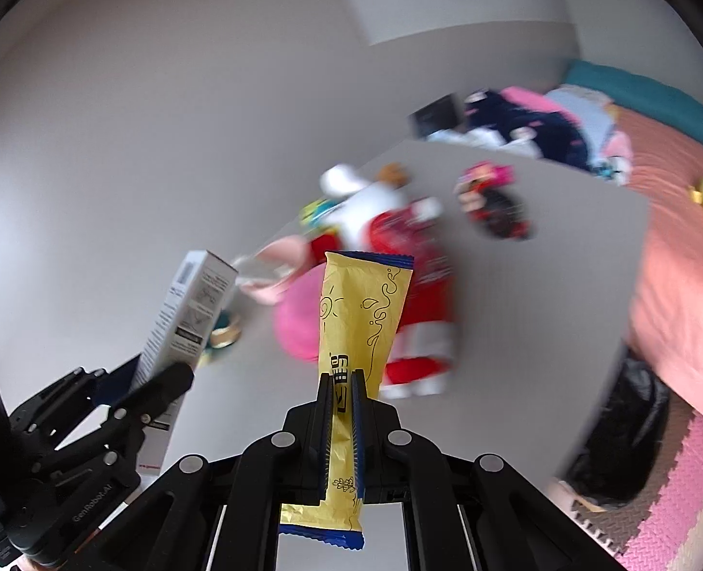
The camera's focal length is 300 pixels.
Input: please estimate depth for the yellow wrapper
Output: 132 mm
Input: For pixel (206, 373) and pixel (315, 453), how much farther from the camera is the first?
Output: 279 mm
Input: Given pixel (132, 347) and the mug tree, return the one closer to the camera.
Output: I can't see the mug tree here.
Input: At what distance from the camera does the white table at pixel (559, 296) appear?
Output: 240 mm
Input: Measure pixel (364, 101) to pixel (544, 178), straight line.
Output: 355 mm
